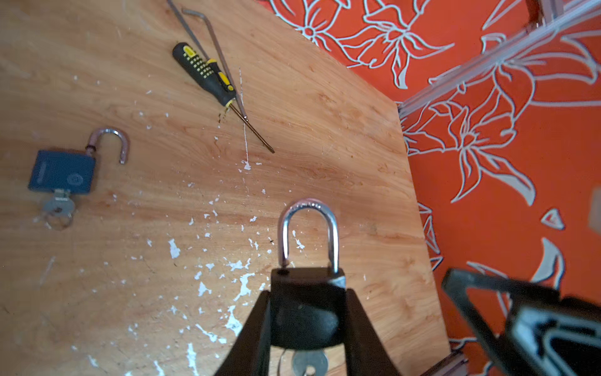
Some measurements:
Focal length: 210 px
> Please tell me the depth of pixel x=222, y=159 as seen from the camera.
31 cm
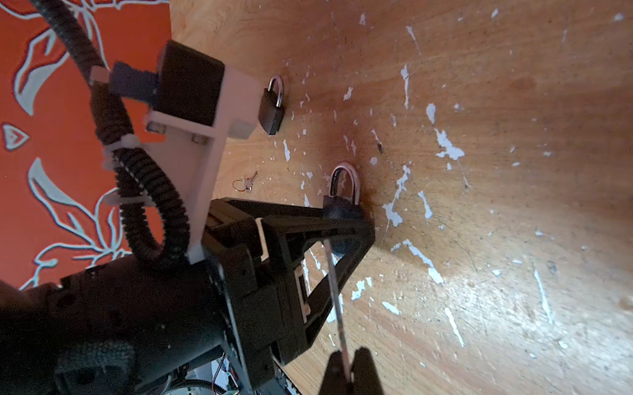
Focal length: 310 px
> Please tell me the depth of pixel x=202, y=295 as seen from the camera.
15 cm
